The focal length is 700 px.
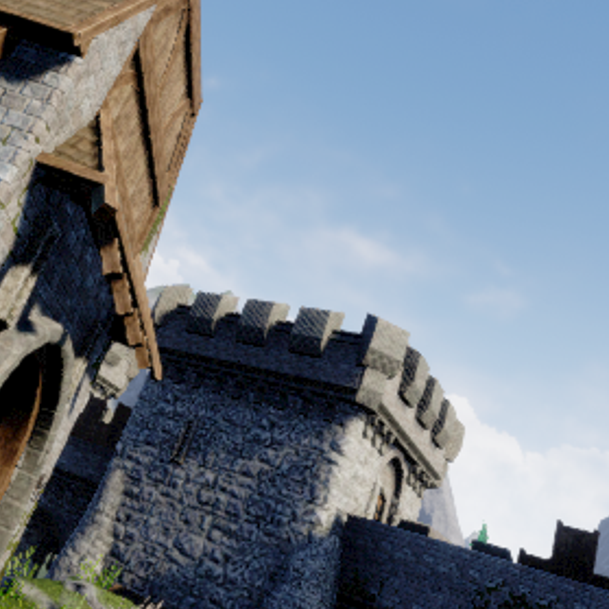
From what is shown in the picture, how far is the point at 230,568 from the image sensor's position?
25.2 meters

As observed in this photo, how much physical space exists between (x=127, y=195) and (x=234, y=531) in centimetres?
1855

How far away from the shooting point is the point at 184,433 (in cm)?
2828

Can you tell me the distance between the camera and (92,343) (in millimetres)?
10771

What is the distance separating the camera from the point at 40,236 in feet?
23.6

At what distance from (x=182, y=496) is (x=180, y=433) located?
2473 millimetres

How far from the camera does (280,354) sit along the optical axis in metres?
27.9

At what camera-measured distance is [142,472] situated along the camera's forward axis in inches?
1111

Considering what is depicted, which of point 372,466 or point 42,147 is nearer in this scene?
point 42,147

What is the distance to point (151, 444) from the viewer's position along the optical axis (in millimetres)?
28699

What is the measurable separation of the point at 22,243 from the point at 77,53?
2019mm

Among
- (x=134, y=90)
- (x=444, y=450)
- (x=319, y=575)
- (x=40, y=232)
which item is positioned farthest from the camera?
(x=444, y=450)

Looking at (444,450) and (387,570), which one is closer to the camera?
(387,570)

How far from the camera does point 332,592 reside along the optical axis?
24525 millimetres

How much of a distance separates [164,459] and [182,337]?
5133 mm

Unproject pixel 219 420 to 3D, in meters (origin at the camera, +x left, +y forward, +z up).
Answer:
(3.55, 28.09, -4.47)

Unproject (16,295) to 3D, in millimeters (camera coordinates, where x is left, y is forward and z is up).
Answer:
(3044, 7021, 98)

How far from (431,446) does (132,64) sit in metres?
26.8

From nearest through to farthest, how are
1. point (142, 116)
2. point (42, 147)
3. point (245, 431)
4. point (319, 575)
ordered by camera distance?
point (42, 147) → point (142, 116) → point (319, 575) → point (245, 431)

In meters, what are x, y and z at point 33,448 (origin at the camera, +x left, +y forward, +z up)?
(3.90, 9.80, -2.03)

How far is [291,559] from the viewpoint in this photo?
2447 centimetres

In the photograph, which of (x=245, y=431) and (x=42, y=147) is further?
(x=245, y=431)

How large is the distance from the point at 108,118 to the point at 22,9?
1.49 meters
